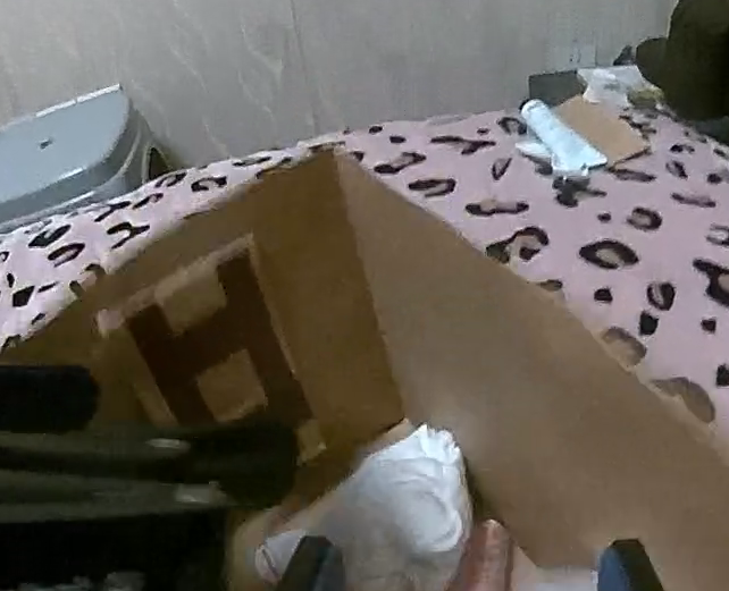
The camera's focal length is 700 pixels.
Tell me the distance from the camera to the spot at column 526, row 533. Reply in plain English.
Somewhere near 24.8 cm.
I need the actual distance from the spot at column 97, row 59 to the spot at column 151, row 186, not the on-screen one. Reply in plain English.
approx 65.4 cm
Which is further into the scene, the spot at column 644, row 41 or the spot at column 434, row 125? Reply in plain English.
It's the spot at column 644, row 41.
